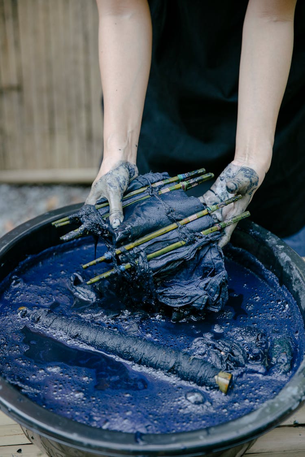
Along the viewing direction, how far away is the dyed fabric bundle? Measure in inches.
37.3 in
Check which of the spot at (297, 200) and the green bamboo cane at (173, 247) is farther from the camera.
the spot at (297, 200)
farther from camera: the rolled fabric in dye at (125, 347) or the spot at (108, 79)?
the spot at (108, 79)
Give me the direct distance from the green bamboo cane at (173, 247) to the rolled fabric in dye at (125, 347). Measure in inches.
6.8 in
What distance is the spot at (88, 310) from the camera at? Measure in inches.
38.8 in
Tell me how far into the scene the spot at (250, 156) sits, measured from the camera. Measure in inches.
40.5 in
